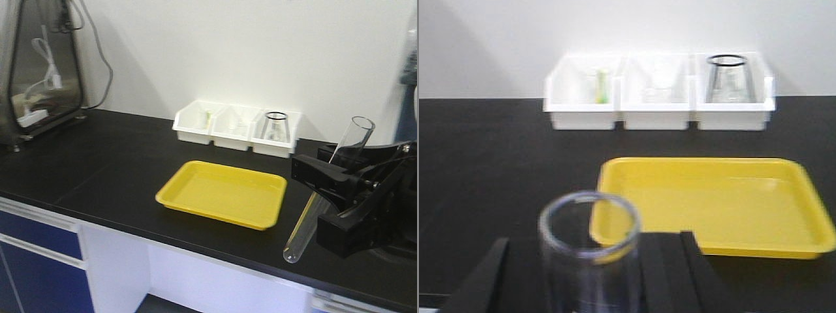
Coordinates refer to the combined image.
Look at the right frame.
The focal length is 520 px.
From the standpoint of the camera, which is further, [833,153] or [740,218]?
[833,153]

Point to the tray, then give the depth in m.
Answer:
[715,202], 0.847 m

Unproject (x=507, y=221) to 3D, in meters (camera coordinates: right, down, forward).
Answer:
(-0.186, 0.102, 0.805)

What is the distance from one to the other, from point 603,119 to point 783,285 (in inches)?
21.79

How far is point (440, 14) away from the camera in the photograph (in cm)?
123.1

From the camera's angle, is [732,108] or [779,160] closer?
[779,160]

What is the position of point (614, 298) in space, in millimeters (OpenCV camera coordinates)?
(-3, 27, 100)

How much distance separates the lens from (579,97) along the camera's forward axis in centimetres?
123.6

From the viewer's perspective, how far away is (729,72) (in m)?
1.125

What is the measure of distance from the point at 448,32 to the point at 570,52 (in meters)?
0.306

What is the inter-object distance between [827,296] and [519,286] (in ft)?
2.022

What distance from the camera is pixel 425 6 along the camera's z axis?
4.023 ft

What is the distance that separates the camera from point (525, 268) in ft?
0.354

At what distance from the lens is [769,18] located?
1.198 meters

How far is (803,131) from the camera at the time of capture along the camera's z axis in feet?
3.538

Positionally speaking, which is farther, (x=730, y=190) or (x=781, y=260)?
(x=730, y=190)

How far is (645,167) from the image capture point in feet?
3.015

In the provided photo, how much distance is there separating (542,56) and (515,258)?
1.200m
